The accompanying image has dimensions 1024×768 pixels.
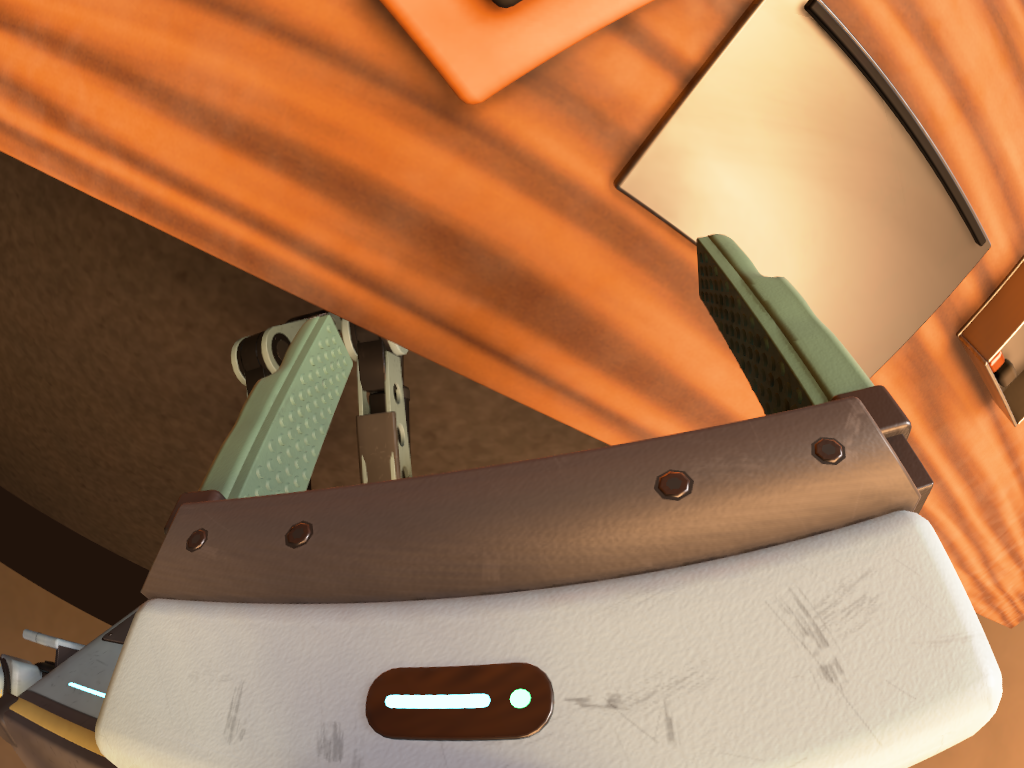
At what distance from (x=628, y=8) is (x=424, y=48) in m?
0.09

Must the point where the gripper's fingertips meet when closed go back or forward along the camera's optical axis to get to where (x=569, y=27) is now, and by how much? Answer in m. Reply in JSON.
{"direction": "forward", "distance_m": 0.038}

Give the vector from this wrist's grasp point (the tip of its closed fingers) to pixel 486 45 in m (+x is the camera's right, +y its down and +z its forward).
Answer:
(-0.011, -0.125, 0.044)

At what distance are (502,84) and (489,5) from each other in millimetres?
38

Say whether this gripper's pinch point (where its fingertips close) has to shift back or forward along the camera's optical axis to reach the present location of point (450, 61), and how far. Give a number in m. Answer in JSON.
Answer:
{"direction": "forward", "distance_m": 0.048}

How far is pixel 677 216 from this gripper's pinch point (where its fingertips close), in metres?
0.16

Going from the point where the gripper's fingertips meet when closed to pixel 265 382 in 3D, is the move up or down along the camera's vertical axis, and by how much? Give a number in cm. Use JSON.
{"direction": "down", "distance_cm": 2.4}

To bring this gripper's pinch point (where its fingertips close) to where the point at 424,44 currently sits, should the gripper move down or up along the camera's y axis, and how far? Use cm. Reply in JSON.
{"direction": "up", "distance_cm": 12.7}

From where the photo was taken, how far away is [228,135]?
24.0 centimetres

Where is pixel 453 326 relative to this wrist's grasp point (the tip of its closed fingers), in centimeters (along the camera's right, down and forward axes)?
(-3.7, -1.2, 17.3)

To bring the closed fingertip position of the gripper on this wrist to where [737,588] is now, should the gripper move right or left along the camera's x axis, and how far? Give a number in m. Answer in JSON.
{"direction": "right", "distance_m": 0.022}

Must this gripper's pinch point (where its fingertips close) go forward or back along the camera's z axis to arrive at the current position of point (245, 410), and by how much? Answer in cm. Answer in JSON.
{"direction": "back", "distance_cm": 3.1}

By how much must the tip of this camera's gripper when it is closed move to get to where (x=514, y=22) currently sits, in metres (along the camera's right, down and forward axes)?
(0.001, -0.133, 0.037)

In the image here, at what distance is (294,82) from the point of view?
0.23 meters

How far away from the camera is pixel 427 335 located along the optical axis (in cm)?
32.7

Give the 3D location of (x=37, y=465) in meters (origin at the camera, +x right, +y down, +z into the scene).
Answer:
(-2.342, 0.402, 1.776)

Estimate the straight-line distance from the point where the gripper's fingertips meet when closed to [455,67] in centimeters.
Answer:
13.0

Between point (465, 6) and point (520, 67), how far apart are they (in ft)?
0.12

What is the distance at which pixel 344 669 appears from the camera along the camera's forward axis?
0.05 metres

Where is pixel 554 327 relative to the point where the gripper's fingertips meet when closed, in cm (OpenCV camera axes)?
(2.7, -1.1, 17.3)
